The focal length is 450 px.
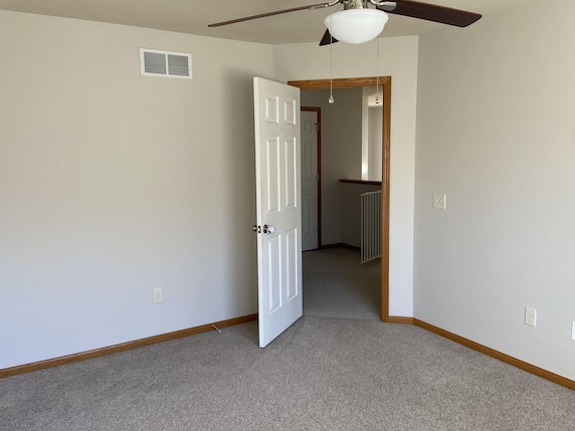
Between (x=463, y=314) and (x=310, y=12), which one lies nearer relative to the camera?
(x=310, y=12)

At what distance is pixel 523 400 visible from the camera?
2.55 metres

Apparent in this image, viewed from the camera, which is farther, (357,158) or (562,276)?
(357,158)

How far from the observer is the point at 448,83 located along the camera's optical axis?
10.6 feet

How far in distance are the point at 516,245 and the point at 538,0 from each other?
58.8 inches

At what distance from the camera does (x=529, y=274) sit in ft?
9.30

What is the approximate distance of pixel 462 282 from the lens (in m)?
3.29

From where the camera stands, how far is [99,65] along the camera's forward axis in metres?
3.07

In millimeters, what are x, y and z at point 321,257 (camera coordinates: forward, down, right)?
(6064, 568, 457)

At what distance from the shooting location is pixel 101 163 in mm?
3131

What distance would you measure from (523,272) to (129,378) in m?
2.62

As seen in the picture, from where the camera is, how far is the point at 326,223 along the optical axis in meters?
6.57

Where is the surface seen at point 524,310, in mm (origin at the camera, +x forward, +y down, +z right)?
(2890, 620, 1539)

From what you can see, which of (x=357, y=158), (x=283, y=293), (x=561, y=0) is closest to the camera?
(x=561, y=0)

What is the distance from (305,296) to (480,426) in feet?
7.68

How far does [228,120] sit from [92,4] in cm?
126

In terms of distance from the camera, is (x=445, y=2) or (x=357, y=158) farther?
(x=357, y=158)

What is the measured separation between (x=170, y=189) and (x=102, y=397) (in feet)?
4.82

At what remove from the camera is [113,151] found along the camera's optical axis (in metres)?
3.17

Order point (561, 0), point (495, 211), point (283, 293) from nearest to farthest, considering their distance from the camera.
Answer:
1. point (561, 0)
2. point (495, 211)
3. point (283, 293)

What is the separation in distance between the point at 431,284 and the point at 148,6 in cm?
281

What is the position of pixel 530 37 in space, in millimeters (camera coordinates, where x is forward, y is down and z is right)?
(2669, -1081, 1475)

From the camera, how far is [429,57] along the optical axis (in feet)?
11.0
